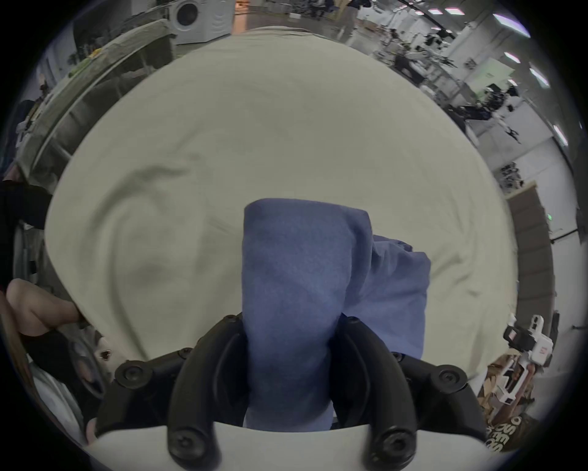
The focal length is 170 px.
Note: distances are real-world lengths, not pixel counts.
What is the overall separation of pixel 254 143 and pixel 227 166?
0.04 m

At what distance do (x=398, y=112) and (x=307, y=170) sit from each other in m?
0.35

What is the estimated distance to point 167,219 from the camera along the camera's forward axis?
13.6cm

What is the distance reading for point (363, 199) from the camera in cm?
19.2

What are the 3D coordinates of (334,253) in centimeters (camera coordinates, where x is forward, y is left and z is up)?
(8.9, -2.1, -0.9)

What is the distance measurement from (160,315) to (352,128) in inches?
13.32

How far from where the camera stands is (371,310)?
12.3 cm

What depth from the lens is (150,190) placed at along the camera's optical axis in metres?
0.13

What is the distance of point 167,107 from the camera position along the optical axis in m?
0.17

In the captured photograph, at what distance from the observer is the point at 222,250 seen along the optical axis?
0.471ft

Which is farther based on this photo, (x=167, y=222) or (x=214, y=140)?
(x=214, y=140)

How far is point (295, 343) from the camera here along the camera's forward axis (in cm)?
7.3

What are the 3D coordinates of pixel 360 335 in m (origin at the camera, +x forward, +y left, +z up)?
(0.070, -0.032, -0.047)

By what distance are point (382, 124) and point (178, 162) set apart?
0.34 metres

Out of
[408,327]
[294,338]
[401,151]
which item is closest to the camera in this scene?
[294,338]

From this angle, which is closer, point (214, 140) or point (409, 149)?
point (214, 140)

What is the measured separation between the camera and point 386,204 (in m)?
0.20

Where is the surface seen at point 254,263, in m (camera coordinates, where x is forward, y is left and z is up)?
(0.081, 0.019, -0.013)

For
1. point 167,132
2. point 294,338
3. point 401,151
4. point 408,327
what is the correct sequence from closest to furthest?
point 294,338
point 408,327
point 167,132
point 401,151

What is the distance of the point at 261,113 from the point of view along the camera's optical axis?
0.20 meters

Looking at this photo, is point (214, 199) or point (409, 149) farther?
point (409, 149)

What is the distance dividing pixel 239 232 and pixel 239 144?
4.08 inches

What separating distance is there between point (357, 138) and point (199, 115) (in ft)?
0.74
